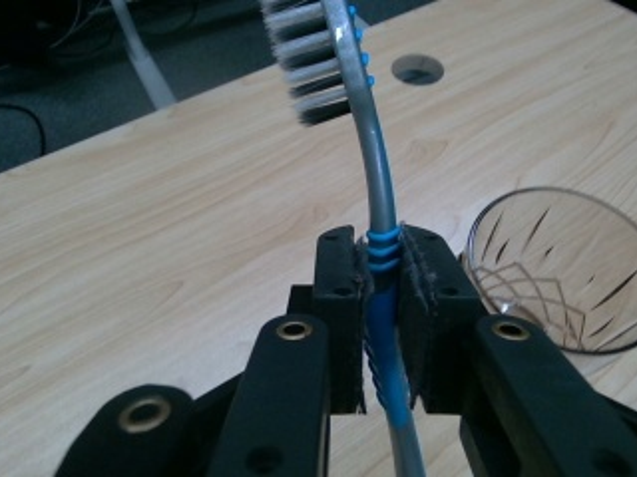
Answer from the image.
nearer the camera, pixel (x=568, y=213) or pixel (x=251, y=450) = Pixel (x=251, y=450).
distance camera to pixel (x=411, y=297) = 9 centimeters.
pixel (x=470, y=297) z-depth = 7 centimeters.
line length pixel (x=210, y=422) to pixel (x=251, y=450) = 2 centimeters.
pixel (x=594, y=322) to pixel (x=130, y=398) depth separation = 15 centimeters.
pixel (x=470, y=297)–pixel (x=130, y=398) distance = 6 centimeters.
lens-to-pixel (x=210, y=422) distance = 6 centimeters.
